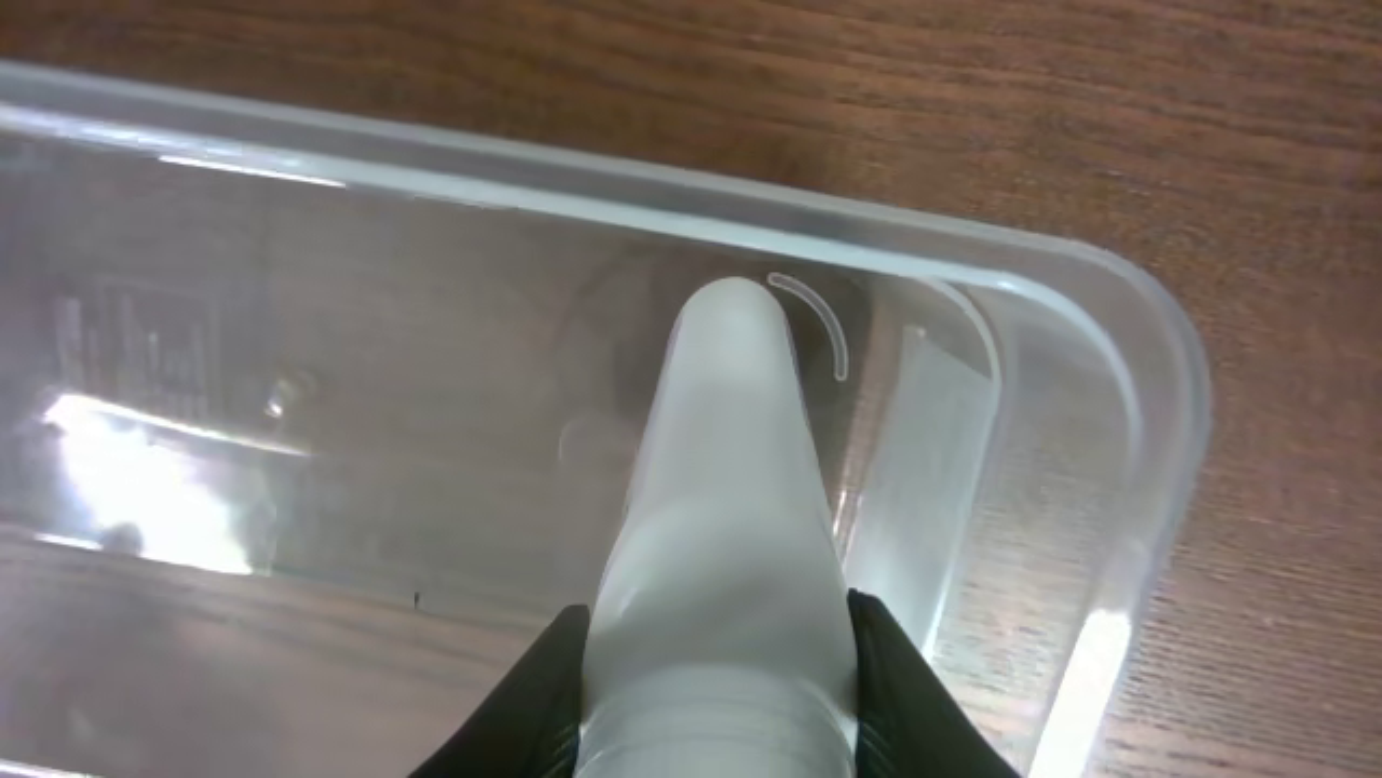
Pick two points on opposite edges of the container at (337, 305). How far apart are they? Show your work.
Real span ≈ 13.6 cm
Edge pixels: (514, 644), (623, 163)
Span in the image = √((623 - 514)² + (644 - 163)²) = 493 px
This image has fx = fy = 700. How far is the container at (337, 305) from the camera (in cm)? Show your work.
Depth = focal length · real span / span in the image = 700 · 13.6 / 493 = 19.3 cm
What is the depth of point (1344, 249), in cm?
15.9
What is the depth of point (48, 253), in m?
0.180
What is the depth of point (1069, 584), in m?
0.184
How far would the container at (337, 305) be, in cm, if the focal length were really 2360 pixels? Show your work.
Depth = focal length · real span / span in the image = 2360 · 13.6 / 493 = 65.1 cm
